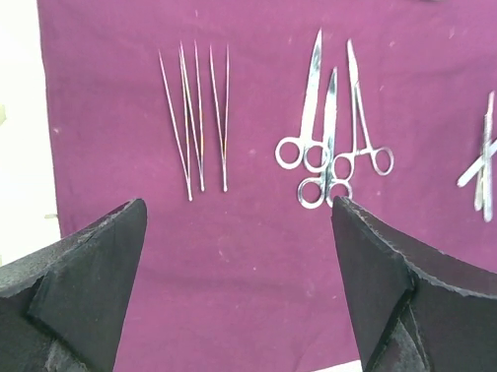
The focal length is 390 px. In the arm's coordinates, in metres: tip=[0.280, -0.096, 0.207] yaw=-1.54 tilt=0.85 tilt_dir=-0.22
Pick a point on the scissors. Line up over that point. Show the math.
Scissors: at (306, 143)
Going straight down, the gripper lands at: (186, 161)
Gap right in the image: about 0.118 m
Gap up in the image: about 0.016 m
Image right, in the arm's axes = (cos(yaw), sin(yaw)) = (cos(-1.54), sin(-1.54)) = (0.031, -1.000)
Image up, in the arm's axes = (-sin(yaw), cos(yaw)) = (1.000, 0.031)
Move = gap right * image right + gap up * image up = 0.118 * (0.031, -1.000) + 0.016 * (1.000, 0.031) = (0.020, -0.118) m
Goal = tip + move = (0.280, -0.096) + (0.020, -0.118) = (0.300, -0.214) m
Distance to move = sqrt(0.020^2 + (-0.118)^2) = 0.120 m
Lined up already (within 0.02 m)? 0.120 >= 0.02, so no
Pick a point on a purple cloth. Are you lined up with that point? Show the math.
Purple cloth: at (238, 292)
Going straight down, the gripper lands at: (186, 161)
Gap right in the image: about 0.049 m
Gap up in the image: about -0.125 m
Image right, in the arm's axes = (cos(yaw), sin(yaw)) = (cos(-1.54), sin(-1.54)) = (0.031, -1.000)
Image up, in the arm's axes = (-sin(yaw), cos(yaw)) = (1.000, 0.031)
Move = gap right * image right + gap up * image up = 0.049 * (0.031, -1.000) + (-0.125) * (1.000, 0.031) = (-0.123, -0.053) m
Goal = tip + move = (0.280, -0.096) + (-0.123, -0.053) = (0.157, -0.149) m
Distance to move = sqrt((-0.123)^2 + (-0.053)^2) = 0.134 m
Lined up (within 0.02 m)? 0.134 >= 0.02, so no
